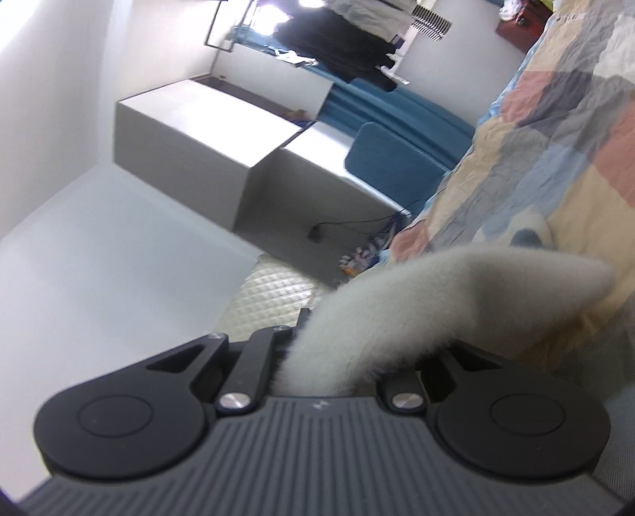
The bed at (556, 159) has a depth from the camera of 0.38 meters.
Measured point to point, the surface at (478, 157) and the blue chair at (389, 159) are 0.90 meters apart.
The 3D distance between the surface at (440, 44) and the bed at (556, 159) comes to 2.06 meters.
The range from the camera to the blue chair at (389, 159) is 1.59 meters.
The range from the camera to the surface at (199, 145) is 1.42 meters.
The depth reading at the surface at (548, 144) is 0.41 meters.
